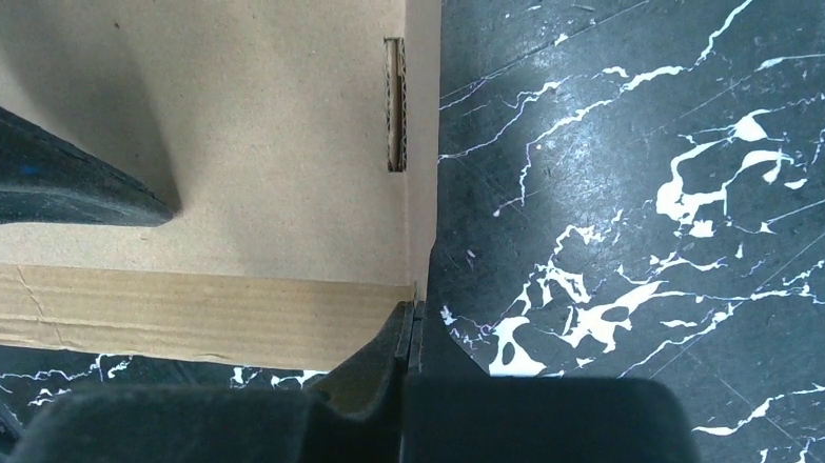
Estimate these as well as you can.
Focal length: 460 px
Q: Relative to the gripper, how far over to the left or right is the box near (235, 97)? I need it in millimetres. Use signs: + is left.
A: 41
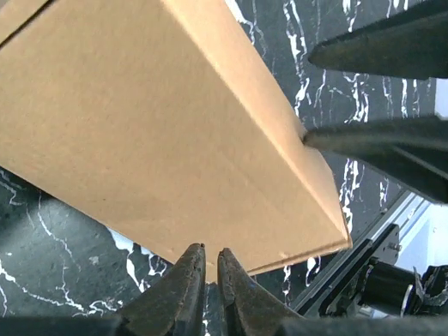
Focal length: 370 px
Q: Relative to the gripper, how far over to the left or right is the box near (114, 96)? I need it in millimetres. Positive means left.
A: 32
